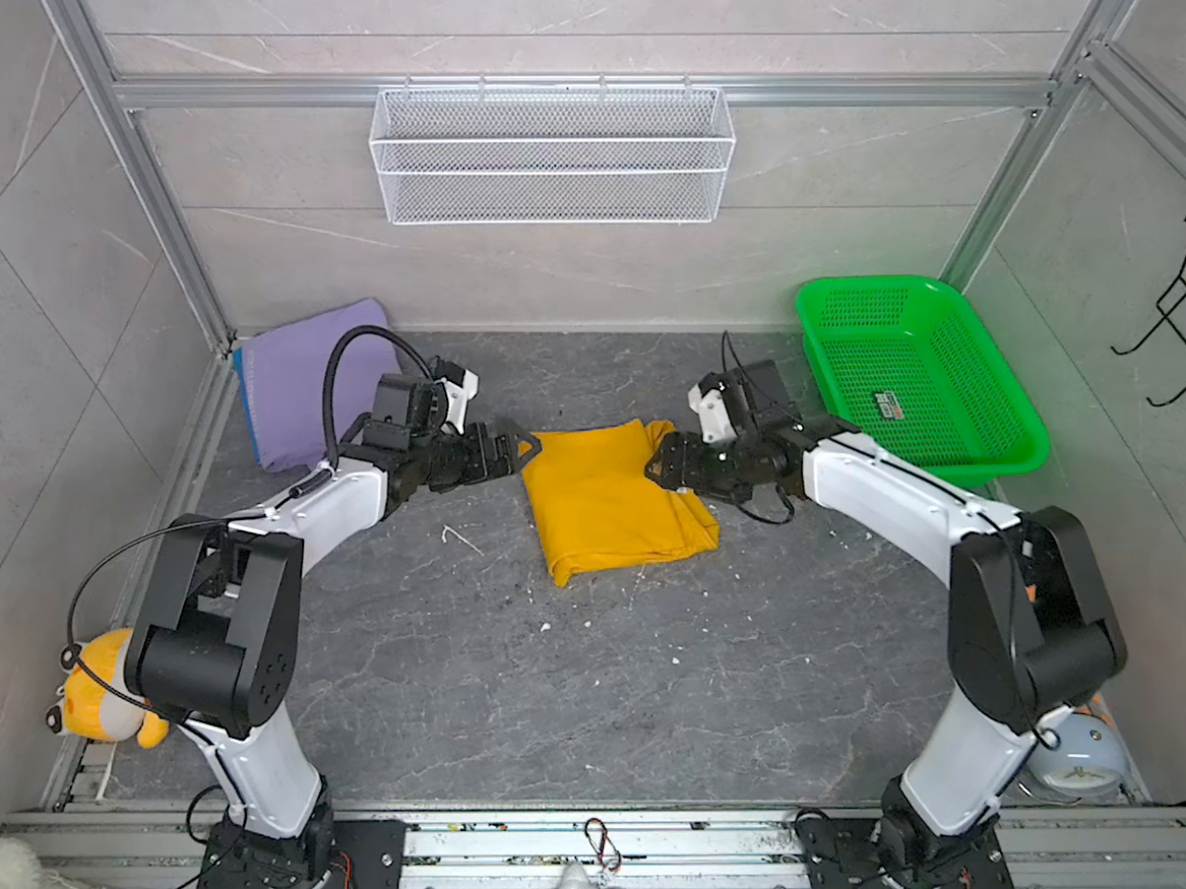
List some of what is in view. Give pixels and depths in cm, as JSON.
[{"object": "white wire mesh basket", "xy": [433, 164], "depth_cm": 90.0}, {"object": "aluminium base rail", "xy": [452, 860], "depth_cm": 76.2}]
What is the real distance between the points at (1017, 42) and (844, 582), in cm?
70.5
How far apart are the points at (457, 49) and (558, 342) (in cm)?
47.9
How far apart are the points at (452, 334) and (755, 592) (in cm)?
61.6
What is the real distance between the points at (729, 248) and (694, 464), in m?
0.445
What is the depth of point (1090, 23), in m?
0.872
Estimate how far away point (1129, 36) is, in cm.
86.0
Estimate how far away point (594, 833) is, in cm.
77.6
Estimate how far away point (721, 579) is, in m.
0.955
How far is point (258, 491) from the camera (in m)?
1.036
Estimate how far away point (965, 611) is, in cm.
50.1
